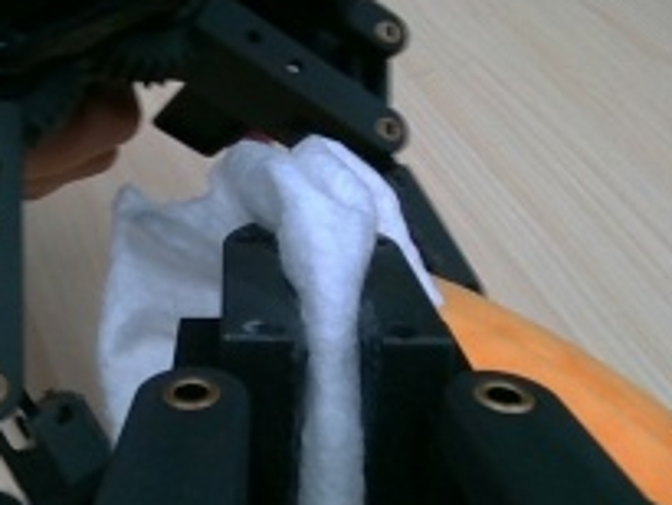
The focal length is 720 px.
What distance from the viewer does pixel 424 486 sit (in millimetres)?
78

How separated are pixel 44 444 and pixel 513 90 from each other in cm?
32.5

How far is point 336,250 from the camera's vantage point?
0.087 meters

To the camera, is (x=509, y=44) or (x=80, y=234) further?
(x=509, y=44)

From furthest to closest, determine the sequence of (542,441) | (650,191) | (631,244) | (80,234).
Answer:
1. (650,191)
2. (631,244)
3. (80,234)
4. (542,441)

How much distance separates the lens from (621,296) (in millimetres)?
307

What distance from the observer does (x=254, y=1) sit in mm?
149

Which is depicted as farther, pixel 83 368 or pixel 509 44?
pixel 509 44

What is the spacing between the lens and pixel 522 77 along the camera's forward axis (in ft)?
1.283

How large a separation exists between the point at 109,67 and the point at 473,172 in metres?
0.227

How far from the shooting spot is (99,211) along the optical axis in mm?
257

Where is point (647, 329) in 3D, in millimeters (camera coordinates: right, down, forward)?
(120, 30, 299)

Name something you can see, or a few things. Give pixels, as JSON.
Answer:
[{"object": "ball", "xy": [585, 388]}]

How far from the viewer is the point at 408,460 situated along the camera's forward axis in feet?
0.255

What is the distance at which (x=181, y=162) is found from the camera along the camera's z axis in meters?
0.283

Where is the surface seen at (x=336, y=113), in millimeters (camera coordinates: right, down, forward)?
(0, -27, 141)

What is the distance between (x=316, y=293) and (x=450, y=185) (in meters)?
0.244

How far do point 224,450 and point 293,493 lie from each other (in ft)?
0.067
